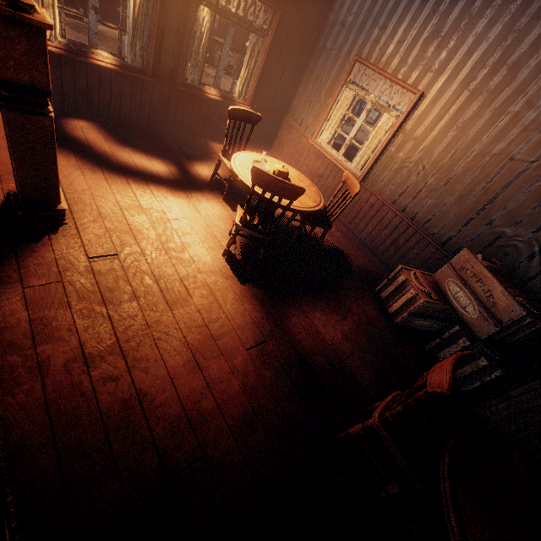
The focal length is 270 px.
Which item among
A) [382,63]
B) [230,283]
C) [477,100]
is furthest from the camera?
[382,63]

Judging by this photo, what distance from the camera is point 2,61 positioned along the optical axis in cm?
176

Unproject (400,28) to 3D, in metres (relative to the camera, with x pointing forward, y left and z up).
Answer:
(4.42, -2.12, 3.96)

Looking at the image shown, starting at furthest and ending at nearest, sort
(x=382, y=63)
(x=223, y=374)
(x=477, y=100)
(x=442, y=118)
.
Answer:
(x=382, y=63) → (x=442, y=118) → (x=477, y=100) → (x=223, y=374)

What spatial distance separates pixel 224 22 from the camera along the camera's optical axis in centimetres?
2078

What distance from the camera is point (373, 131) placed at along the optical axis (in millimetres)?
5020

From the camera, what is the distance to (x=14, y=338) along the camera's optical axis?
1904 mm

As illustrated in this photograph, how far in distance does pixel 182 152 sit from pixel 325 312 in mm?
3781

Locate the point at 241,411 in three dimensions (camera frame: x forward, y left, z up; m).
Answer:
(2.20, 0.24, -1.15)

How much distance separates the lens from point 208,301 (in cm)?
283

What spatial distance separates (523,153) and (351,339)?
3402mm

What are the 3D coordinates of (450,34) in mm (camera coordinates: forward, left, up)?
(3967, -2634, 3465)

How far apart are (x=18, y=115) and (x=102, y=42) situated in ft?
41.1

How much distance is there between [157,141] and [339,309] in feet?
13.8

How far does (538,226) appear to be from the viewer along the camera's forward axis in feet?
11.9

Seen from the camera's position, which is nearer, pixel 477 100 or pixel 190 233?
pixel 190 233

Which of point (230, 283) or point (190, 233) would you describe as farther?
point (190, 233)

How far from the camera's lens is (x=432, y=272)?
4625 mm

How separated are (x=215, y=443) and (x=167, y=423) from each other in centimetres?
37

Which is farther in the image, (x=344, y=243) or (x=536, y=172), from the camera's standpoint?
(x=344, y=243)

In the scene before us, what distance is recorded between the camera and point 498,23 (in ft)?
11.8

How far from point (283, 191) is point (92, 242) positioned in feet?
6.49

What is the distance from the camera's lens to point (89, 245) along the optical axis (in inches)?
105
